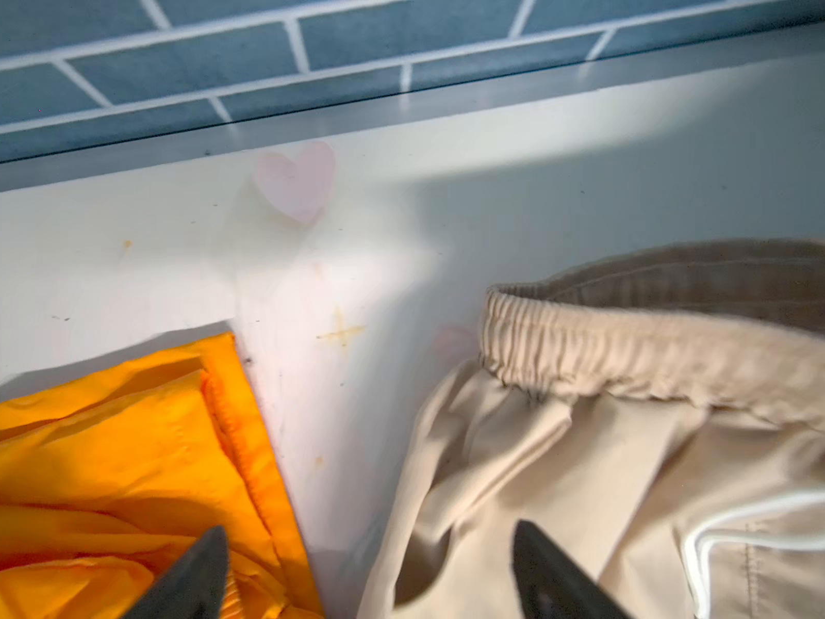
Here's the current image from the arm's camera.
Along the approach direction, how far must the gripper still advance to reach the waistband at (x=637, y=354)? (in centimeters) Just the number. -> 6.1
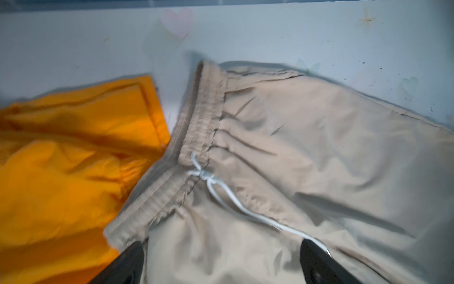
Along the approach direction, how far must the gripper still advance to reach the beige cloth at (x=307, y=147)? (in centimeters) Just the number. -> 18.7
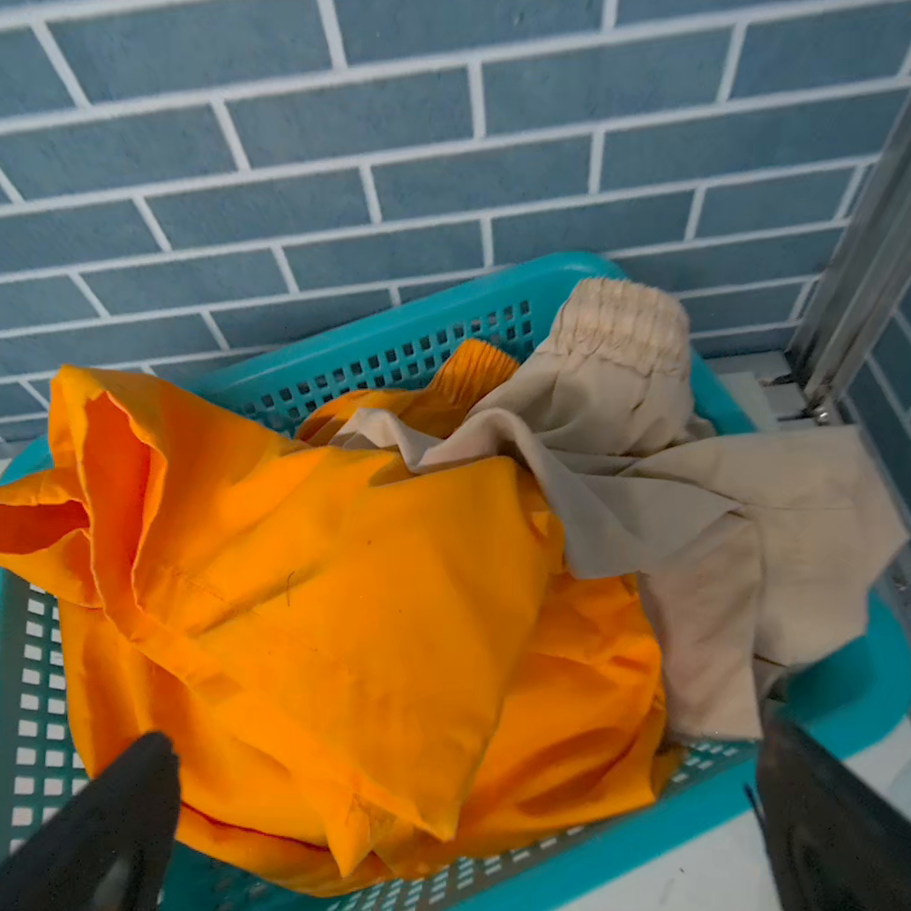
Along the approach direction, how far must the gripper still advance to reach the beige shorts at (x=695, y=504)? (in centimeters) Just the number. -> 13.5
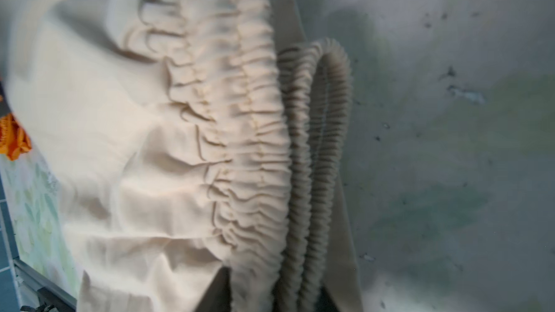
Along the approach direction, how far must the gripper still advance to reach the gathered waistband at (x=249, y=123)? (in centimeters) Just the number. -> 0.5
